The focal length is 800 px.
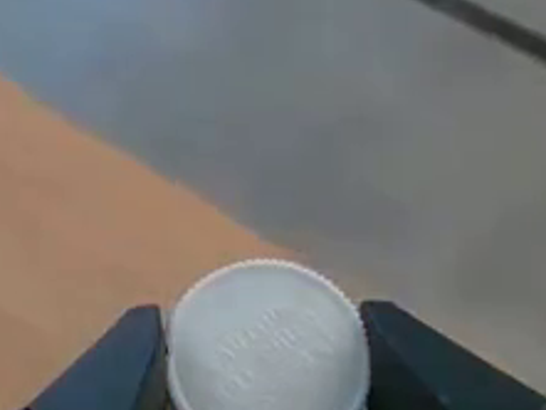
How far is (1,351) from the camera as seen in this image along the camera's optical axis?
0.196 m

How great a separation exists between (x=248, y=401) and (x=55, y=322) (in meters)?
0.119

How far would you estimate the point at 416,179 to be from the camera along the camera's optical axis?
58.89 inches

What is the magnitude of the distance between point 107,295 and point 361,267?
1181 mm

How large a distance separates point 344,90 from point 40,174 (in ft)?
4.599

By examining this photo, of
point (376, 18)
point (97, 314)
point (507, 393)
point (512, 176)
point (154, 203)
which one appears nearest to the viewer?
point (507, 393)

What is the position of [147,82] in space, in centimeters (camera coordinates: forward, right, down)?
(153.0, -24.5, -23.6)

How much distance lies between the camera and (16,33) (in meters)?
1.555

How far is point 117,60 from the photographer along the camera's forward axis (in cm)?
155.1

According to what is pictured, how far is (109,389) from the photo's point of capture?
78mm

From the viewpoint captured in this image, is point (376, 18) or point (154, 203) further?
point (376, 18)

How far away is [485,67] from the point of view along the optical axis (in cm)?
168.6

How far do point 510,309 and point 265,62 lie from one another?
655mm

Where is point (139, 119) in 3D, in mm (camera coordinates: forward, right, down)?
(1477, -250, -159)

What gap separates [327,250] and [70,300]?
118.4cm

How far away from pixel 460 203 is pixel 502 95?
11.76 inches

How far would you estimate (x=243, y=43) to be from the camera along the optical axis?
162.5cm

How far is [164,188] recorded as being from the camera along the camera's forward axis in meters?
0.230

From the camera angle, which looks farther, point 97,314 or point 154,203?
point 154,203

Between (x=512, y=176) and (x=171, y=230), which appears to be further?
(x=512, y=176)

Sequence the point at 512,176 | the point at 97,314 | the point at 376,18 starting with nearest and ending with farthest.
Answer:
the point at 97,314 → the point at 512,176 → the point at 376,18

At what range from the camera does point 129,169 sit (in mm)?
232

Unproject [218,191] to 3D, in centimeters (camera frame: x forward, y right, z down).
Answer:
(141.6, -9.8, -2.4)
